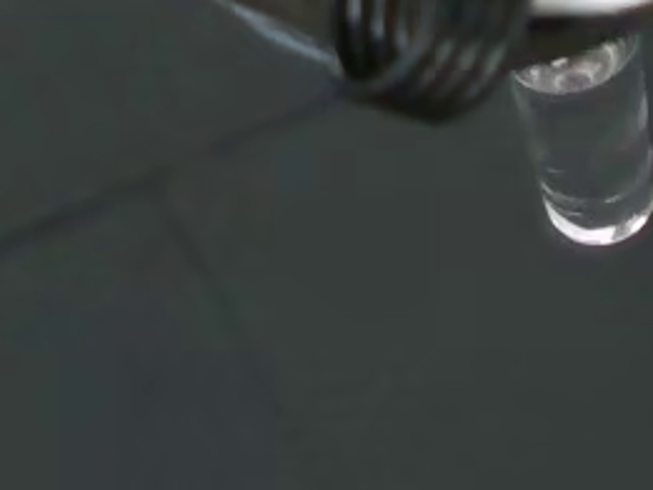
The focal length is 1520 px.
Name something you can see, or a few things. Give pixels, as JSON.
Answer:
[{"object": "tube", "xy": [591, 163]}]

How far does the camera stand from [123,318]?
20.72 inches

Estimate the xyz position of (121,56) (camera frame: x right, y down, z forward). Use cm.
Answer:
(-8.3, -7.7, 62.2)

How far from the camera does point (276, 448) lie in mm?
479

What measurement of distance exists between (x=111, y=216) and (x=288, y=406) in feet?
0.38

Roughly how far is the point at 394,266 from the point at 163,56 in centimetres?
15.5

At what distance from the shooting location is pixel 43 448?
495 millimetres

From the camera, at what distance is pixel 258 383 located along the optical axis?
49.7 cm

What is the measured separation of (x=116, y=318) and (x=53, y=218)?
60 mm

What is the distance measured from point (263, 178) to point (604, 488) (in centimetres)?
18.0

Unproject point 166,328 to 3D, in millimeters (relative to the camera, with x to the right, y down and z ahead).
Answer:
(-55, 29, 520)

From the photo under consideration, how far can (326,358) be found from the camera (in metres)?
0.50

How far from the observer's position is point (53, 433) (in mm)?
498

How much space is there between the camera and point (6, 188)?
0.58 meters

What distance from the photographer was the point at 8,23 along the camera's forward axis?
64.9 cm
